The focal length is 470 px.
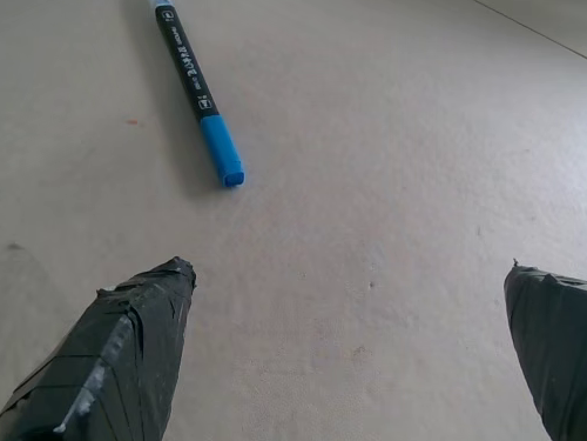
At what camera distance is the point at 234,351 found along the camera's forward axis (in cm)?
15.4

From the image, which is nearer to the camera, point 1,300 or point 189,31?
point 1,300

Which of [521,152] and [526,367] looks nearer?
[526,367]

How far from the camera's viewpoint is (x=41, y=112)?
209 millimetres

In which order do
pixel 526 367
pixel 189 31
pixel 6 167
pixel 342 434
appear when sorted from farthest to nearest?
pixel 189 31, pixel 6 167, pixel 342 434, pixel 526 367

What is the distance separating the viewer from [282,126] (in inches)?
8.61

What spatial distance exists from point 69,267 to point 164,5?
0.508 ft

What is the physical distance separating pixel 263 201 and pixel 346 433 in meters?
0.095

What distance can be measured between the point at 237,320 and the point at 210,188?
6.0 cm

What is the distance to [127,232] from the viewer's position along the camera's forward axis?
178mm

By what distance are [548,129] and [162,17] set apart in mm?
208

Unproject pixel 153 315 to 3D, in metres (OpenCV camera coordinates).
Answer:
(-0.024, 0.016, 0.077)

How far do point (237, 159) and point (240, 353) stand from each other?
80 mm

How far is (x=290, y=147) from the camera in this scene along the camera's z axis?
0.694 feet

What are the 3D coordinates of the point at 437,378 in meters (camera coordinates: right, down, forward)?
(0.049, 0.054, 0.155)

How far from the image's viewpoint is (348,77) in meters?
0.247

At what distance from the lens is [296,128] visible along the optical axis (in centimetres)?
21.9

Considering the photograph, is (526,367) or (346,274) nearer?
(526,367)

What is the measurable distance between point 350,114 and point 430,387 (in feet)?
0.439

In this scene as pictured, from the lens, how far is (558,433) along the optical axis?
7.7 cm

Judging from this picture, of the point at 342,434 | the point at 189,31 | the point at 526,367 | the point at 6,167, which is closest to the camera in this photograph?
the point at 526,367

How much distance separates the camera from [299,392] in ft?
0.487

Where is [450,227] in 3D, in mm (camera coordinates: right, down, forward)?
(66, 3, 194)
